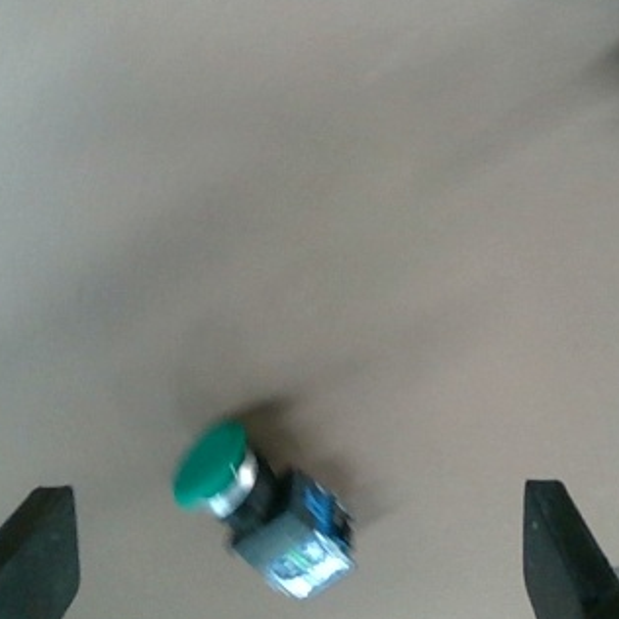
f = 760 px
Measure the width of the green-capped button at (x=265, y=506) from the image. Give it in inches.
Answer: 1.6 in
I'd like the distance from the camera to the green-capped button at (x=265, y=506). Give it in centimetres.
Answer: About 30.8 cm.
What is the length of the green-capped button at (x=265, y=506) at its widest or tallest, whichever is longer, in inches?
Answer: About 3.2 in, I think.
